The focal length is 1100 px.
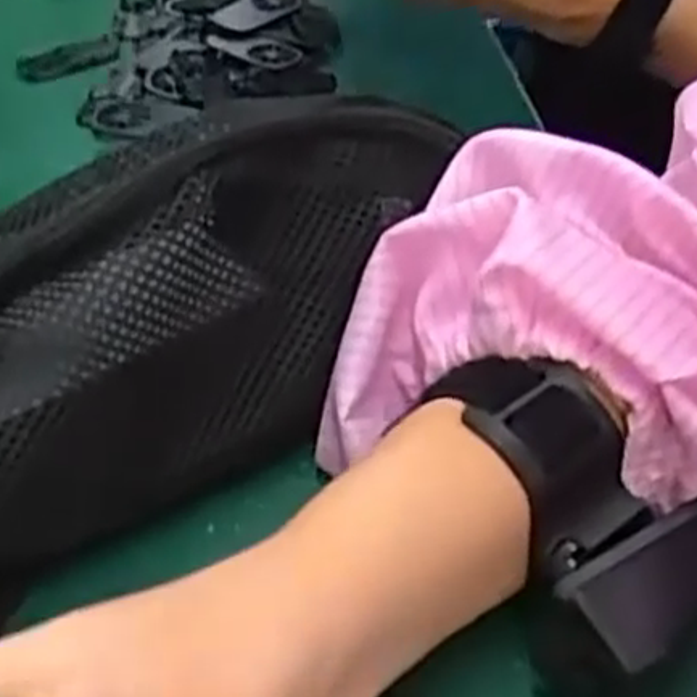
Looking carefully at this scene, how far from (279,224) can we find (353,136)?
0.04 m

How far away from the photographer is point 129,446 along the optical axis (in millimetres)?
328

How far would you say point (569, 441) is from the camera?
0.30m

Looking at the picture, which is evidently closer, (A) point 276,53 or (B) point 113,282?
(B) point 113,282

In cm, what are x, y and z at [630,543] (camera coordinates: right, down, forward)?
(7.4, 5.1, 29.7)

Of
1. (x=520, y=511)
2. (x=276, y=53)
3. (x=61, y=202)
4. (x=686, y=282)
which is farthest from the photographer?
(x=276, y=53)

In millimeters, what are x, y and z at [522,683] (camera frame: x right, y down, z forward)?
(46, 90, 300)

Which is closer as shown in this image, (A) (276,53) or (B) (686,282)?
(B) (686,282)

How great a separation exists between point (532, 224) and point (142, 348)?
0.390 feet

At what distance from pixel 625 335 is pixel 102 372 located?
0.15 m

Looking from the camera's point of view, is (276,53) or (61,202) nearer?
(61,202)

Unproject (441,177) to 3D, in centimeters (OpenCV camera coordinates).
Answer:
(3.0, -5.6, 36.4)

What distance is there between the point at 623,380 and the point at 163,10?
432 millimetres

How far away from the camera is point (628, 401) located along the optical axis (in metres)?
0.31

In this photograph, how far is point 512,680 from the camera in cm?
30.1

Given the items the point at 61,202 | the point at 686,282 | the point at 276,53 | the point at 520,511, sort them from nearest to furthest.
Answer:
the point at 520,511
the point at 686,282
the point at 61,202
the point at 276,53

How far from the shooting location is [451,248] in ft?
1.11

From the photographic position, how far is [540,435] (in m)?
0.30

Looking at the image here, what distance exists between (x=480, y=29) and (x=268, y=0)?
0.435 ft

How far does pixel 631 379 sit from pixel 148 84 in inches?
13.60

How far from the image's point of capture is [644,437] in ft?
1.01

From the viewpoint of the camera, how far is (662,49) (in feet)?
1.73

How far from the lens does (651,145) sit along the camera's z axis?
1.808 ft
